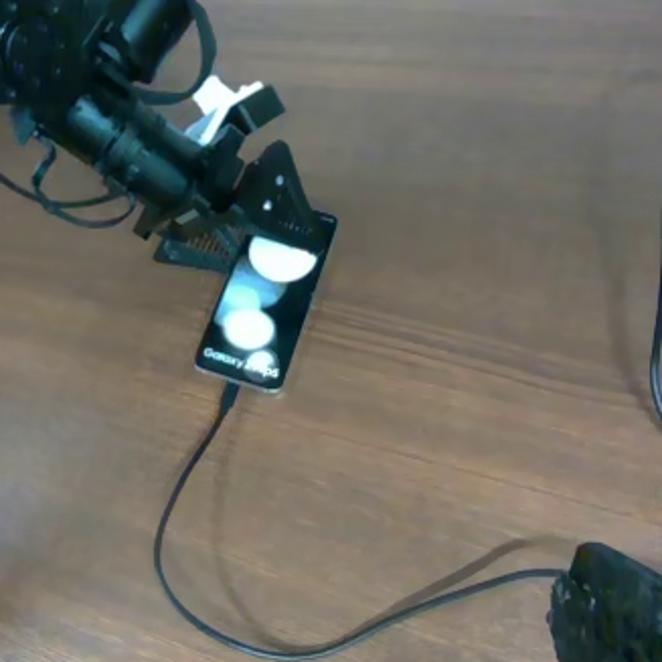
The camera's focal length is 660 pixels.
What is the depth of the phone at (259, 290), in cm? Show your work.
True size ≈ 7.2 cm
Opposite edges: (228, 280), (309, 307)
Apparent size = sqrt((309 - 228)^2 + (307 - 280)^2) = 85 px
Depth = focal length * true size / apparent size = 660 * 7.2 / 85 = 55.9 cm
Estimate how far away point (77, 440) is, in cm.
51.5
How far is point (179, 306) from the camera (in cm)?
55.5
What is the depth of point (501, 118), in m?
0.58
